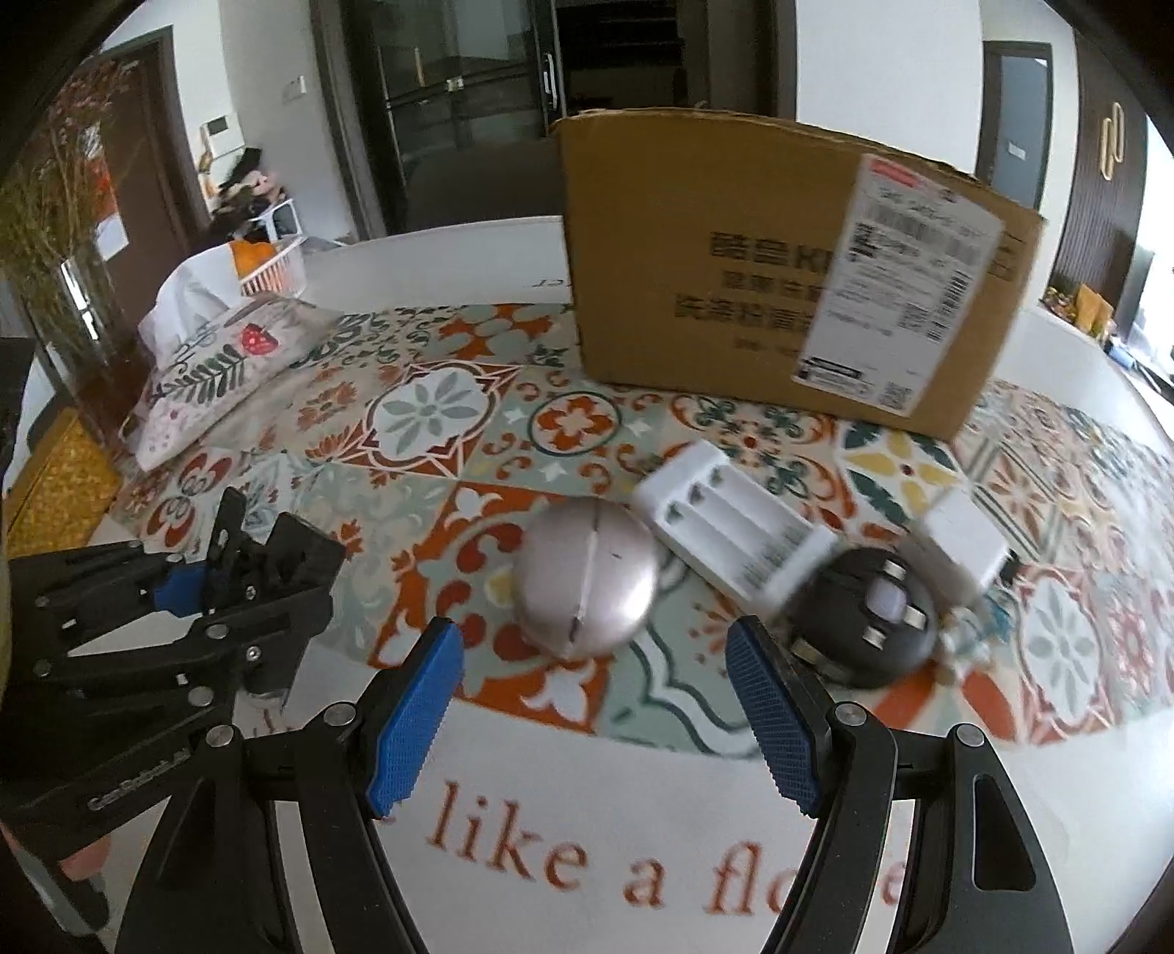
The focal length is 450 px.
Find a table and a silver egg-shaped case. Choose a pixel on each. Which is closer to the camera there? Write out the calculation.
Table: at (513, 844), depth ≈ 11.5 cm
Silver egg-shaped case: at (585, 577), depth ≈ 14.6 cm
Compare the depths: 11.5 < 14.6
Closer: table
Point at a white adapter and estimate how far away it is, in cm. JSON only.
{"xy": [961, 547], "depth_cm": 13.6}
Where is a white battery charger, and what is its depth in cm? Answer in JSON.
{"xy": [734, 525], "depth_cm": 18.0}
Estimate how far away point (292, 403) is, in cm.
29.0
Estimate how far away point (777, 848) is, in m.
0.106
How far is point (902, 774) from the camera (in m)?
0.059
